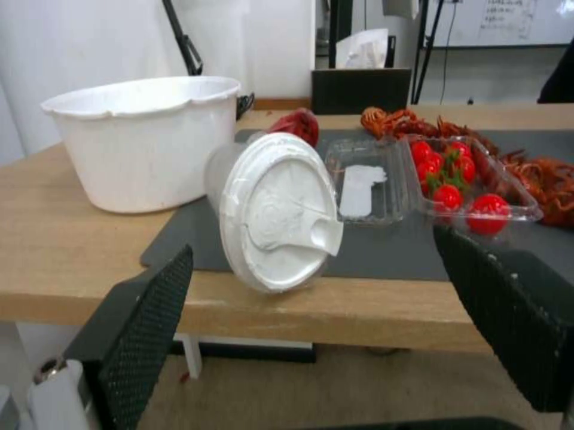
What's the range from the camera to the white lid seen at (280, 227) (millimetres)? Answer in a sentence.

The white lid seen at (280, 227) has a depth from the camera of 198 mm.

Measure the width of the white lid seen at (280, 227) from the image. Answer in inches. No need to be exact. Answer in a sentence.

The real width of the white lid seen at (280, 227) is roughly 3 in.

